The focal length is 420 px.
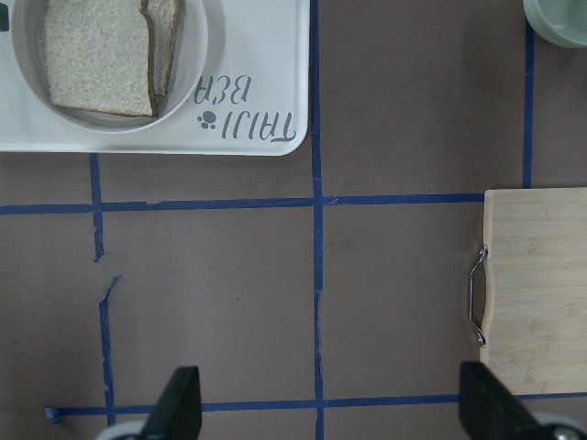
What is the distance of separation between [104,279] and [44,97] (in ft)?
0.660

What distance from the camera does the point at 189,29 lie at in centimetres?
45.5

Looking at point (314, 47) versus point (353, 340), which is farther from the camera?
point (353, 340)

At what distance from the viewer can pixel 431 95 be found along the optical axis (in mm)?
468

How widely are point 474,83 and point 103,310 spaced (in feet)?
1.590

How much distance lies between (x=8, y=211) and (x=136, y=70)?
0.214 metres

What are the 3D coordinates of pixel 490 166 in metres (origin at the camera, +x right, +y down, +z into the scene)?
(0.216, -0.057, 0.477)

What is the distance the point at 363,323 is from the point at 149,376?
0.835 ft

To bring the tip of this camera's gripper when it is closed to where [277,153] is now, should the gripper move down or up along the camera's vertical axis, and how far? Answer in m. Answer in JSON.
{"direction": "up", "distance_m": 0.129}

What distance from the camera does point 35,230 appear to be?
0.467 m

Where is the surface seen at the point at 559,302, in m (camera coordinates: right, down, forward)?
(0.296, 0.097, 0.480)

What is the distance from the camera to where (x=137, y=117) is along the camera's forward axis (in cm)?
45.7

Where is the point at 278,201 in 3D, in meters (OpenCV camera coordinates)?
(-0.023, -0.018, 0.475)

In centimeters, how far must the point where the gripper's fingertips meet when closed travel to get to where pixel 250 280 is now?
32.9

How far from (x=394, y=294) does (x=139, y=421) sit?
331 mm

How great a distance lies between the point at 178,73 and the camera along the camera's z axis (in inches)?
18.02

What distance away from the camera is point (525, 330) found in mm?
483

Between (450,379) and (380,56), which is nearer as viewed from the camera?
(380,56)

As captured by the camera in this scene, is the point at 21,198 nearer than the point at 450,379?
Yes

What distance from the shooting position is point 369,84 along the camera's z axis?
46.5cm

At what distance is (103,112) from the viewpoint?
0.446 m

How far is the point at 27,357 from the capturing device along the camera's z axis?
48.1cm

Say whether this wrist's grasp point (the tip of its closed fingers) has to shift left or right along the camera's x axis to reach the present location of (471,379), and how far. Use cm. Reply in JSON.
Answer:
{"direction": "right", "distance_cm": 4.5}

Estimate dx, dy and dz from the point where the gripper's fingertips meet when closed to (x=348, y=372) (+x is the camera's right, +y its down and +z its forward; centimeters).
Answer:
(4.7, 12.3, 33.8)

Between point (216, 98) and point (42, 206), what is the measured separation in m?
0.226
